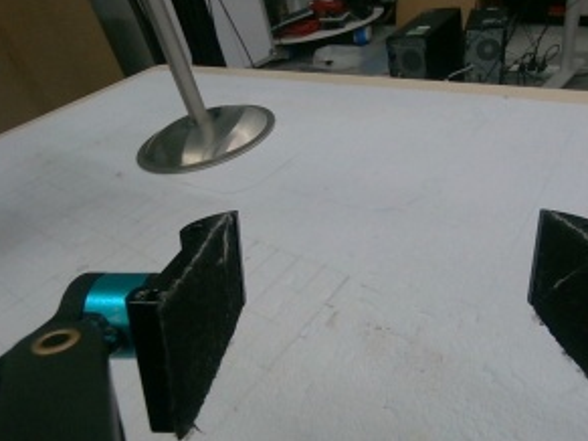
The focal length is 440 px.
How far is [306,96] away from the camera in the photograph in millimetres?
510

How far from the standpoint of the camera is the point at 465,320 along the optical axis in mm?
211

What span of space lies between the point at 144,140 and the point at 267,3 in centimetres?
246.0

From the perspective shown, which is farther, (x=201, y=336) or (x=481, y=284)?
(x=481, y=284)

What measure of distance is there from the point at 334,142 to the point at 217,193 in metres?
0.114

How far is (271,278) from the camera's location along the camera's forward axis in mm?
273

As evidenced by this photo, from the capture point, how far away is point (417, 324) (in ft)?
0.713

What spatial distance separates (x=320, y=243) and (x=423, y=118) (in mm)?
186

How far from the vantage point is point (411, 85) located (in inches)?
18.68

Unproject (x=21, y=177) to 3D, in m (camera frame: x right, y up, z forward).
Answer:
(-0.292, 0.047, 0.506)

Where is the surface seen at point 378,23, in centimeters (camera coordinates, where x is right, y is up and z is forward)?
(53.9, 124.7, 273.2)

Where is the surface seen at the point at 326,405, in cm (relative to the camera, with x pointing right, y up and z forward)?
(1.5, -8.3, 19.6)

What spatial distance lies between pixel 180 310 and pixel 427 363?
15.6 centimetres

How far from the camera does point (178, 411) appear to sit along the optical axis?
2.83 inches

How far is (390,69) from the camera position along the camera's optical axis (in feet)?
5.615

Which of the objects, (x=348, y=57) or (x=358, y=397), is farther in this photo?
(x=348, y=57)

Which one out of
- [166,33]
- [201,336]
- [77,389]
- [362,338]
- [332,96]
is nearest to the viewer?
[77,389]

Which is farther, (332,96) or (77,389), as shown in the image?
(332,96)

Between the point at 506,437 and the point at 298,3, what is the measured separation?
298.5 cm

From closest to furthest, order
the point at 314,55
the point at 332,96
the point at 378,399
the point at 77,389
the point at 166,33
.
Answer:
1. the point at 77,389
2. the point at 378,399
3. the point at 166,33
4. the point at 332,96
5. the point at 314,55

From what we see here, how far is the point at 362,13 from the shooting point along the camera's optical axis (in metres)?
2.643

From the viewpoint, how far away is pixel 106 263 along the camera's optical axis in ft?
1.082

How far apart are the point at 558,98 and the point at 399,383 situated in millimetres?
322
